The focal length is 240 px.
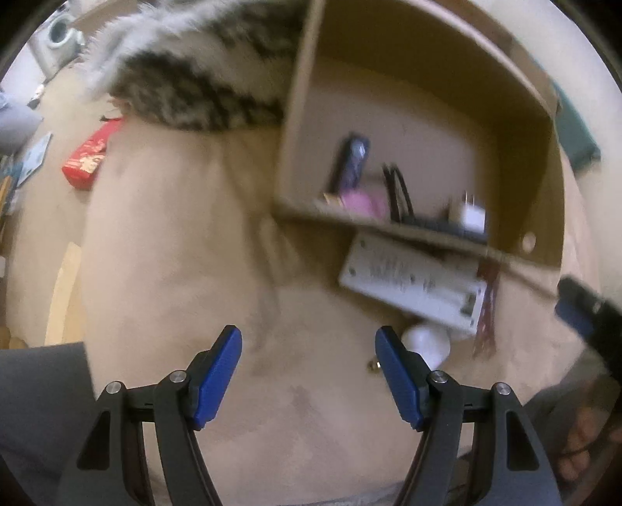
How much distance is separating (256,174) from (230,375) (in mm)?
146

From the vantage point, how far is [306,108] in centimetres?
17.6

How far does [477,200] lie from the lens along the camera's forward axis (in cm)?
21.4

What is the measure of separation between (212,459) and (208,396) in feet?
0.41

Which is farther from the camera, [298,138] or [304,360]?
[298,138]

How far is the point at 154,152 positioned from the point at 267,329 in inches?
7.14

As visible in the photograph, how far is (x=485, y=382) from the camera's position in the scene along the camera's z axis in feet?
0.61

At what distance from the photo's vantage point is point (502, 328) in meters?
0.20

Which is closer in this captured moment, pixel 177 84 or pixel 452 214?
pixel 177 84

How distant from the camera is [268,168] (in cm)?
18.0

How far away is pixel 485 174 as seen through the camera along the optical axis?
215 mm

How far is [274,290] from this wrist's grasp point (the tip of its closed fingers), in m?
0.04

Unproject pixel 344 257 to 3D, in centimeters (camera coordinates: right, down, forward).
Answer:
(2.7, -0.5, 17.8)

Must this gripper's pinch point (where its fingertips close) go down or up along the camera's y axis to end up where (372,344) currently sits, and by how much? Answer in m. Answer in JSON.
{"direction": "down", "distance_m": 0.025}

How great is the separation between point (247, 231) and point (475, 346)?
0.787 feet

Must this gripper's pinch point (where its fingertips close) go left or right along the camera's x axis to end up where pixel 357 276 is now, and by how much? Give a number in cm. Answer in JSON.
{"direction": "right", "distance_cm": 3.4}

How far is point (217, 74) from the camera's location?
0.444 ft

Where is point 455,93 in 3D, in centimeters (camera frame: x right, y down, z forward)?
(16.0, -18.7, 17.5)

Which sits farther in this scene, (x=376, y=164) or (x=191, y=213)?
(x=376, y=164)

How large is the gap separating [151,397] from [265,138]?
0.20 meters

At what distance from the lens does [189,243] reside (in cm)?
15.8

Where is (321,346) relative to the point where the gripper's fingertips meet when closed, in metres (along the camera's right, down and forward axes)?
(0.009, 0.023, 0.032)

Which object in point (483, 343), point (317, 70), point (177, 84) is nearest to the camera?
point (177, 84)

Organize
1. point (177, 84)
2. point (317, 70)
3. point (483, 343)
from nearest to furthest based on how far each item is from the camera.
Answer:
point (177, 84)
point (317, 70)
point (483, 343)

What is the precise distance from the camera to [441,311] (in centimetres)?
15.4

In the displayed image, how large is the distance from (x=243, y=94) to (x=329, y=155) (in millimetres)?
90

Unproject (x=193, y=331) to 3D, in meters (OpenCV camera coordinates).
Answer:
(-0.080, 0.046, 0.147)
